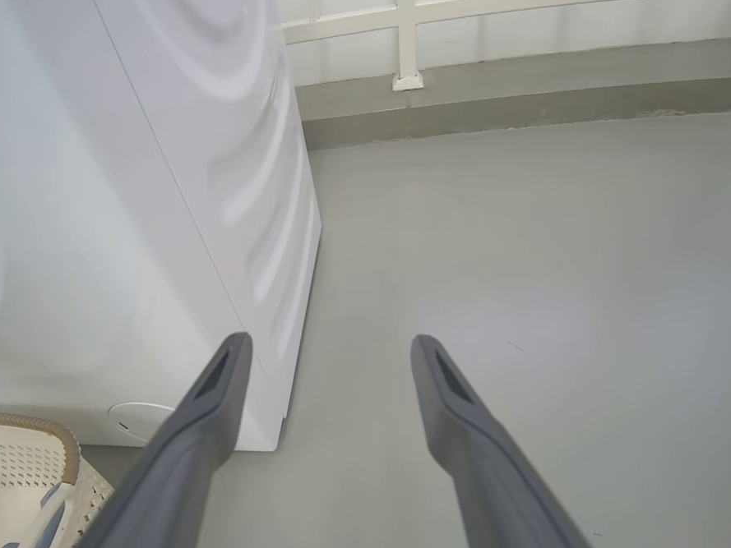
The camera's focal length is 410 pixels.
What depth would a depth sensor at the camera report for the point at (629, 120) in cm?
88.0 centimeters
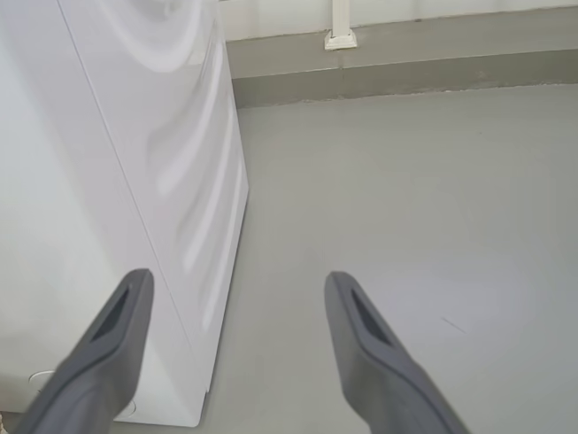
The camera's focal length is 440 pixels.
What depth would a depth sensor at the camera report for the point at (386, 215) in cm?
67.9 centimeters
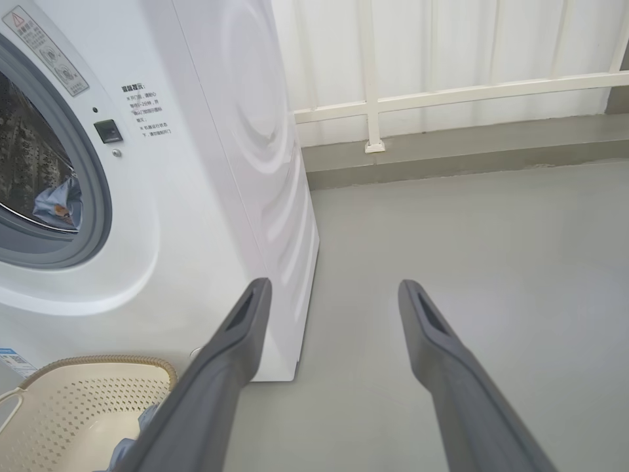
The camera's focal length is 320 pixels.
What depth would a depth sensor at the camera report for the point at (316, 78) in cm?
110.3 centimeters
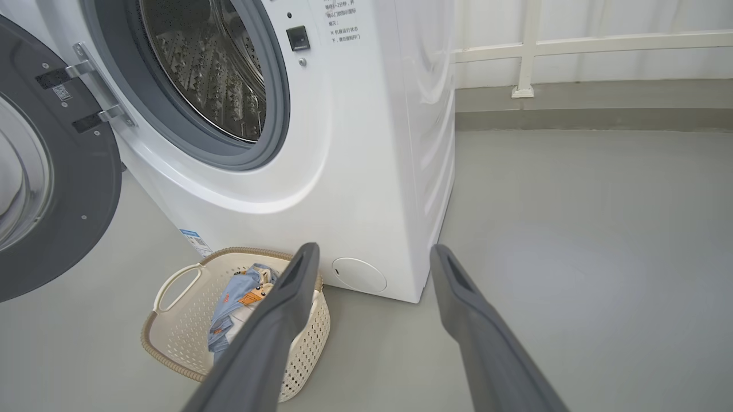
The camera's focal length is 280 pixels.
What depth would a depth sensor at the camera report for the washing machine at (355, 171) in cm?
34.9 centimeters
